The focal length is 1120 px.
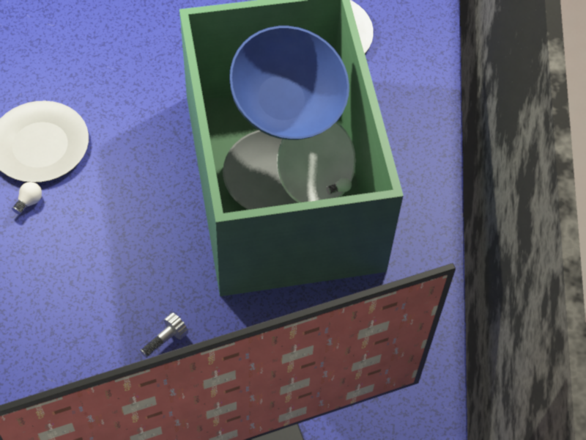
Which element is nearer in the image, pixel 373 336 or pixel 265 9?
pixel 373 336

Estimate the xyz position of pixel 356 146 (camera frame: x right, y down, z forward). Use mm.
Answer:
(100, -116, 1774)

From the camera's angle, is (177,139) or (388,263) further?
(177,139)

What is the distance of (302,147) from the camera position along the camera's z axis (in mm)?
1743

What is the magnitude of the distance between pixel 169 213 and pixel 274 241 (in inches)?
10.04

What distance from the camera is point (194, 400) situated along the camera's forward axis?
125.9 cm

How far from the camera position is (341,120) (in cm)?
187.2

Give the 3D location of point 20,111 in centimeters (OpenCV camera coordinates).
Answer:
(-44.9, -17.8, 184.8)

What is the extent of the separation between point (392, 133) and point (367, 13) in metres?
0.262

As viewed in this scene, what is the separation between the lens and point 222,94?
1881mm

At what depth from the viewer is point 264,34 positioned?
166.7 cm

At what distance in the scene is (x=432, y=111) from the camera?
1.891 m

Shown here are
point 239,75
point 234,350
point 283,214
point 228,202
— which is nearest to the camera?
point 234,350

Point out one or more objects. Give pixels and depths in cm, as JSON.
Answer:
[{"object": "bowl", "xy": [316, 163], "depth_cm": 175.8}]

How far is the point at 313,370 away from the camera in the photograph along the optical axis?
131.0 cm

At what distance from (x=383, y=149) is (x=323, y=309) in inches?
17.96

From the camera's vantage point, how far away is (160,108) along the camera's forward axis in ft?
6.157

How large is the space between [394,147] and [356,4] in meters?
0.299
